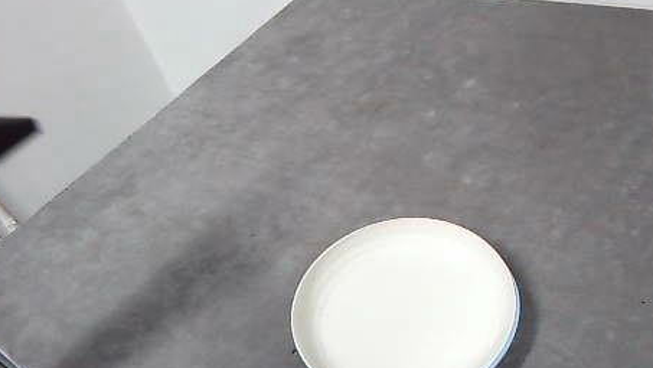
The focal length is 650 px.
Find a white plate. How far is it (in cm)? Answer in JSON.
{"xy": [404, 310], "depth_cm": 59.6}
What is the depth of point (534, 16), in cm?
87.4
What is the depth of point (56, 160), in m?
1.515
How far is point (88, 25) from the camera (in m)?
1.459
